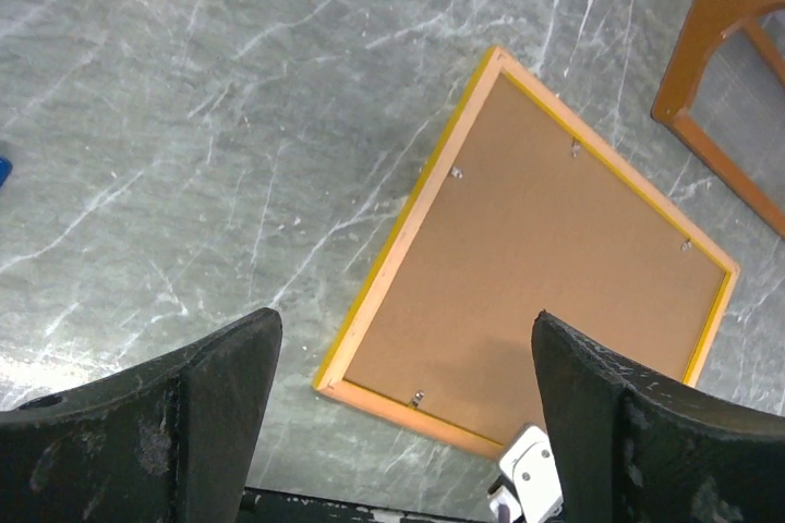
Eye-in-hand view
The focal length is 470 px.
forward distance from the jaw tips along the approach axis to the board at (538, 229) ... 23.9 centimetres
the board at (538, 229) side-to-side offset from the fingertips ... Right 11.7 centimetres
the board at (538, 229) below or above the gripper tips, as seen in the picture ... Above
